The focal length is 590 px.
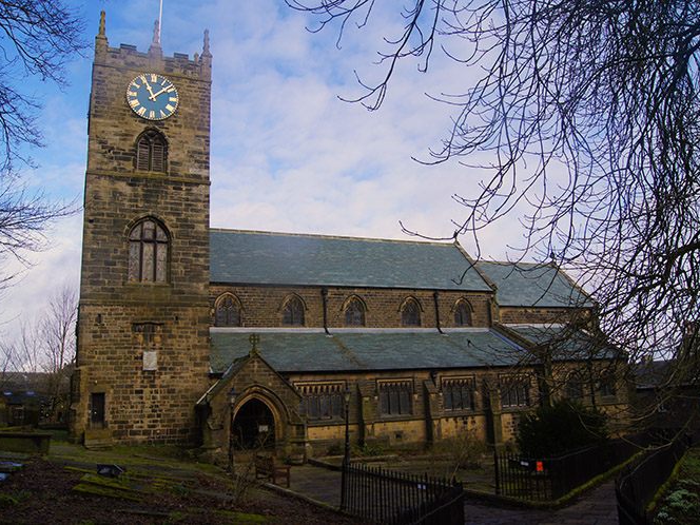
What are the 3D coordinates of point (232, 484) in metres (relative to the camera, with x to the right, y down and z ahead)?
(-2.95, 5.57, 14.79)

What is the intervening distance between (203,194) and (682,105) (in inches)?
787

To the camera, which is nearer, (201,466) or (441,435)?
(201,466)

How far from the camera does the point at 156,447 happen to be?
791 inches

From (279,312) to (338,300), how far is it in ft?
9.88

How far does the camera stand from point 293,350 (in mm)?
24813

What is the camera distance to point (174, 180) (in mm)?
22666

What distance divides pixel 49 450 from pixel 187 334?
7396 mm

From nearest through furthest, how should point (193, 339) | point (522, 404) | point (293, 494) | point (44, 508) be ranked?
point (44, 508) → point (293, 494) → point (193, 339) → point (522, 404)

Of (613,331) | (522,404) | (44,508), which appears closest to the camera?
(613,331)

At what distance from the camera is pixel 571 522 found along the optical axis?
11313 mm

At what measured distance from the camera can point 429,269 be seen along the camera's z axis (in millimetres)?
32416

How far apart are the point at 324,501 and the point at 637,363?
10.0 metres

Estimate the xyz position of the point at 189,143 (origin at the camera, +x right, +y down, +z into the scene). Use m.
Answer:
(-6.31, -4.65, 23.16)

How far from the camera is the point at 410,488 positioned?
1110 centimetres

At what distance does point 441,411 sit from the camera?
83.4 feet

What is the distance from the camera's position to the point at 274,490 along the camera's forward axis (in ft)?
50.1

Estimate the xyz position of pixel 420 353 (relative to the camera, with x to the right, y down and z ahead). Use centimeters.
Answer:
(321, 417, 2685)

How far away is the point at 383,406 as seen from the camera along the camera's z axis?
81.6ft

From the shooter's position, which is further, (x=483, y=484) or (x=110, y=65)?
(x=110, y=65)

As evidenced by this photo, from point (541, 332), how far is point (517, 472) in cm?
1180

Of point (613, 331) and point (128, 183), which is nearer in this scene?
point (613, 331)

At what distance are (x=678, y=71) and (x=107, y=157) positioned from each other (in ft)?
68.7
